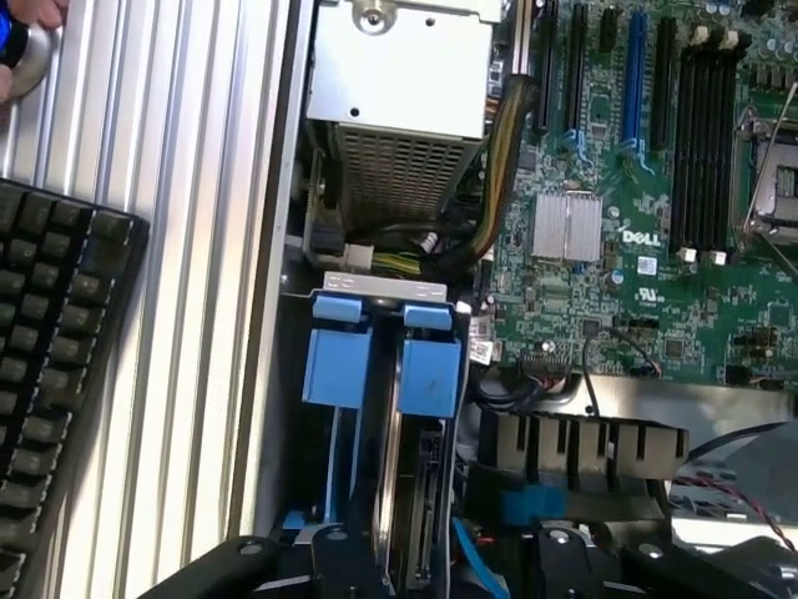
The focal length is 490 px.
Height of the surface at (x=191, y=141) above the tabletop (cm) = 0
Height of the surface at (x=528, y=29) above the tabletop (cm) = 3
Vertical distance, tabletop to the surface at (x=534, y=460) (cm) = 9
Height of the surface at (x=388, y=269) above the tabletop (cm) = 9
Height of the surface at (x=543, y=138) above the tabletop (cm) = 2
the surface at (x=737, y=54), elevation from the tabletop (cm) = 3
